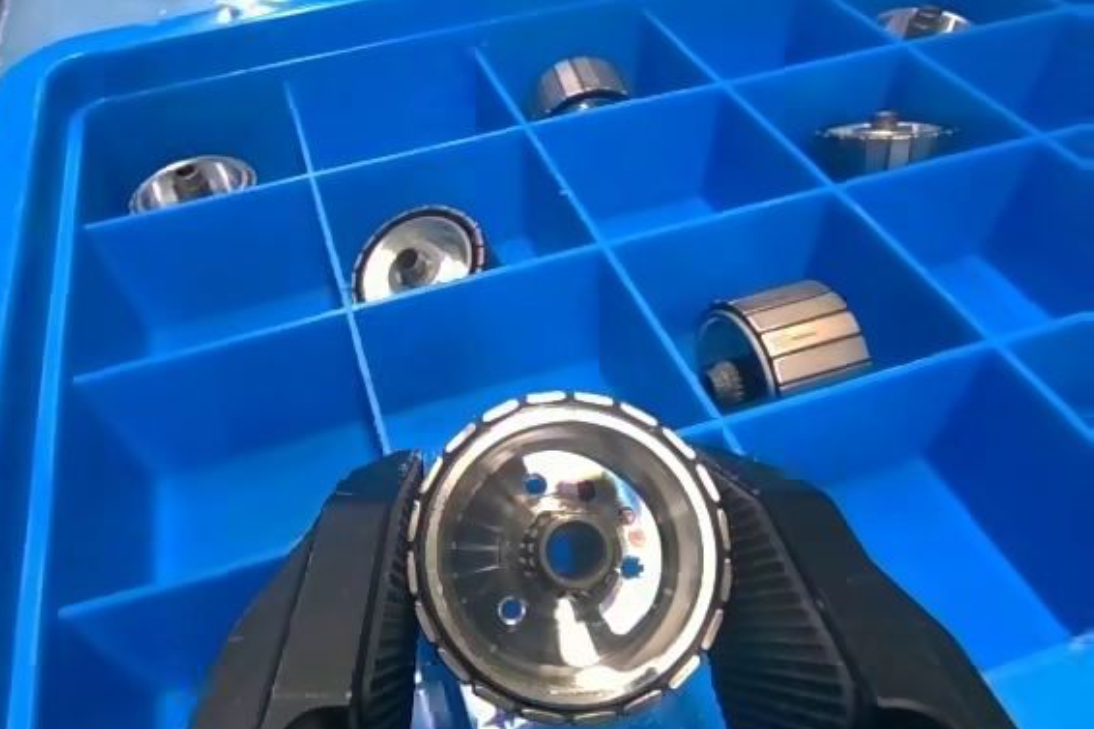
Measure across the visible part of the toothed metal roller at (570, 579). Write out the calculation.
Real span ~ 3.5 cm
Opposite edges: (570, 395), (570, 720)
Span in pixels = 720 - 395 = 325 px
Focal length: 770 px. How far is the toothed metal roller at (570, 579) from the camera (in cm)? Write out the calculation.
Distance = focal length * real span / span in pixels = 770 * 3.5 / 325 = 8.3 cm
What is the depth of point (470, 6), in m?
0.202
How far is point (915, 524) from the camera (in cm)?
15.4
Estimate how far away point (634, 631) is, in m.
0.082
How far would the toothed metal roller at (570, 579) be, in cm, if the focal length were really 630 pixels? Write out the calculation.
Distance = focal length * real span / span in pixels = 630 * 3.5 / 325 = 6.8 cm
